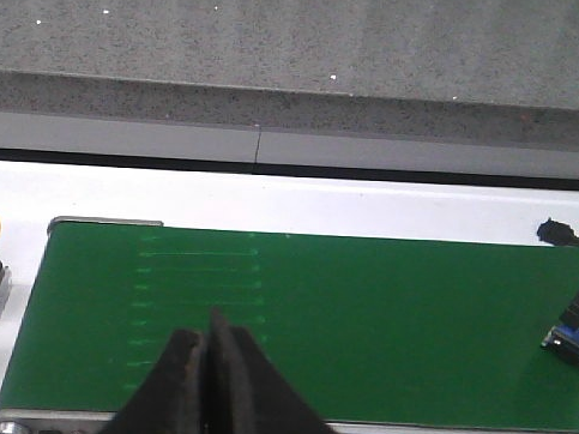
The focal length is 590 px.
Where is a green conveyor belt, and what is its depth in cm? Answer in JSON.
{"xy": [388, 330], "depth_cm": 36.0}
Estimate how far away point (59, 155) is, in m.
0.587
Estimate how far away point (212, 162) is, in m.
0.597
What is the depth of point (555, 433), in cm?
31.8
